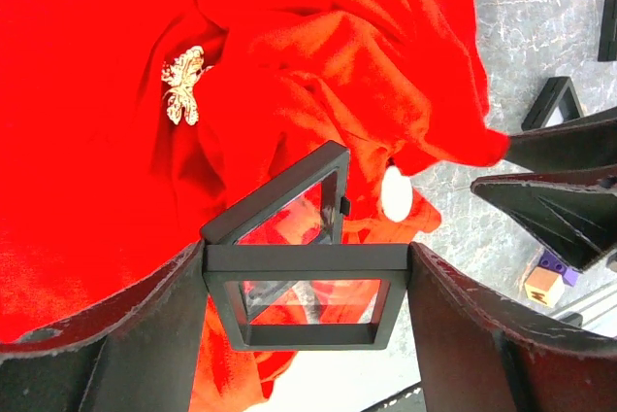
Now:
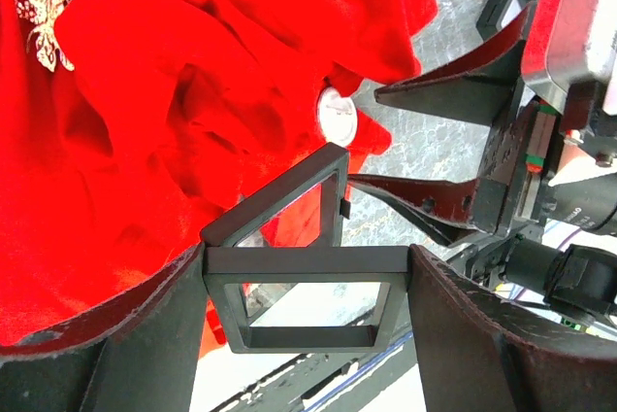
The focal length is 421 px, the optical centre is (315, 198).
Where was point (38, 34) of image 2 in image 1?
[171, 94]
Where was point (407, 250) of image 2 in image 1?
on the gripper
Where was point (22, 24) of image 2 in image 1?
[162, 85]
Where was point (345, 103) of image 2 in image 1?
[405, 182]
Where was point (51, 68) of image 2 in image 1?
[176, 121]
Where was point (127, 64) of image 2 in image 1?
[245, 124]
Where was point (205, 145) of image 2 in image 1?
hidden
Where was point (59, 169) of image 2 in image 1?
[163, 207]
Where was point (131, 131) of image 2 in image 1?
[241, 179]
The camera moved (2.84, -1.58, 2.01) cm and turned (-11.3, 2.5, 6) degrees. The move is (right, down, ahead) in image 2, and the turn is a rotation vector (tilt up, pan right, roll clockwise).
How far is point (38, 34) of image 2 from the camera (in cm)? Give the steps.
Same point in image 1: (171, 94)
Lens distortion: small
Corrected for the turn = (171, 94) rotated by (11.3, -2.5, -6) degrees = (124, 16)
Shift in x = 124 - 38 = 86 px
Pixels from centre = 124 - 315 = -191 px
Depth = (focal length × move right - pixels from centre × move ahead) / shift = (421 × 2.84 - (-191) × 2.01) / 86 = (1195.64 - (-383.91)) / 86 = 1579.55 / 86 = 18.4 cm
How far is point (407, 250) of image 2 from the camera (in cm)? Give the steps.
Same point in image 1: it moves with the camera, so can't triangulate
Depth ≈ 13.6 cm
